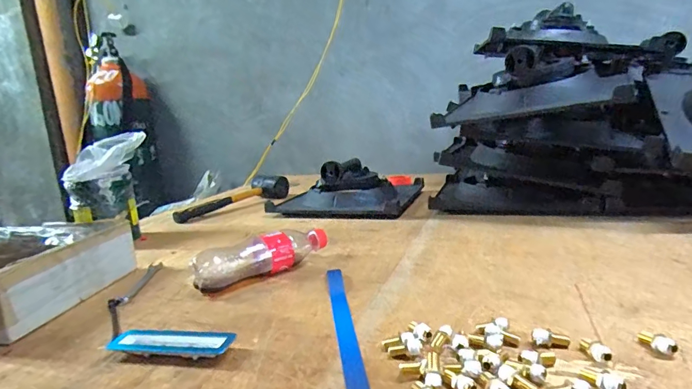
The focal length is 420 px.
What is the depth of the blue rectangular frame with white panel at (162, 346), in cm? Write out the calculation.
Edges: (110, 341), (230, 346)
Real span ≈ 11.2 cm
Span in the image = √((230 - 110)² + (346 - 341)²) = 120 px
Distance = focal length × real span / span in the image = 420 × 11.2 / 120 = 39.2 cm
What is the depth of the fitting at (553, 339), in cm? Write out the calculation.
Edges: (530, 336), (570, 342)
Real span ≈ 3.4 cm
Span in the image = √((570 - 530)² + (342 - 336)²) = 40 px
Distance = focal length × real span / span in the image = 420 × 3.4 / 40 = 35.7 cm
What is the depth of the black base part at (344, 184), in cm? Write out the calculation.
Edges: (265, 201), (411, 203)
Real span ≈ 32.3 cm
Span in the image = √((411 - 265)² + (203 - 201)²) = 146 px
Distance = focal length × real span / span in the image = 420 × 32.3 / 146 = 92.9 cm
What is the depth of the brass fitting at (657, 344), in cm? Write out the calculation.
Edges: (637, 333), (677, 352)
Real span ≈ 3.5 cm
Span in the image = √((677 - 637)² + (352 - 333)²) = 44 px
Distance = focal length × real span / span in the image = 420 × 3.5 / 44 = 33.4 cm
